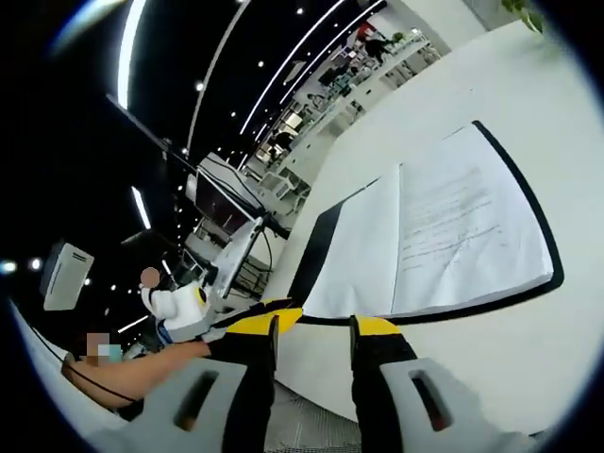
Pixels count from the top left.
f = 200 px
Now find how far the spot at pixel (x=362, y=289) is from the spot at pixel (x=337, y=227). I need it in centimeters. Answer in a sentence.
A string stretched from the spot at pixel (x=337, y=227) to the spot at pixel (x=362, y=289) would measure 20.7 centimeters.
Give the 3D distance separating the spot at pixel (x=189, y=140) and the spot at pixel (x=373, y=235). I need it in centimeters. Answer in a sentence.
The direct distance between the spot at pixel (x=189, y=140) and the spot at pixel (x=373, y=235) works out to 413.0 centimeters.
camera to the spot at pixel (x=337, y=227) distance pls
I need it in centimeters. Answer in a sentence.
Seen from the camera, the spot at pixel (x=337, y=227) lies at a depth of 45.3 centimeters.
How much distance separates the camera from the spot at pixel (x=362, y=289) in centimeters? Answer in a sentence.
The estimated depth of the spot at pixel (x=362, y=289) from the camera is 26.7 centimeters.
